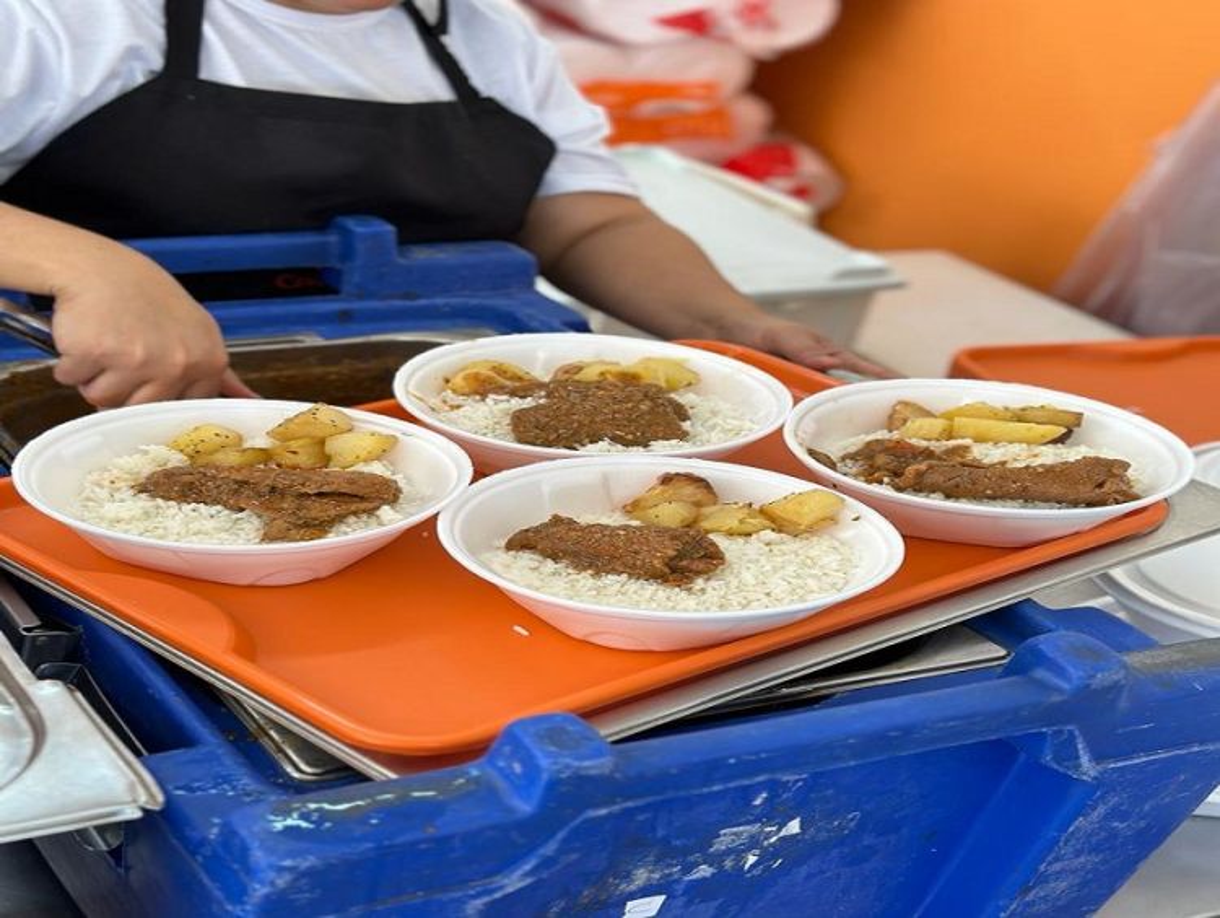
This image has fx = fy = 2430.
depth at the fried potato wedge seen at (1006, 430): 1208 millimetres.
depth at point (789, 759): 953 millimetres.
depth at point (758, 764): 946 millimetres.
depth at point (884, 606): 1056 millimetres.
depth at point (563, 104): 1618 millimetres.
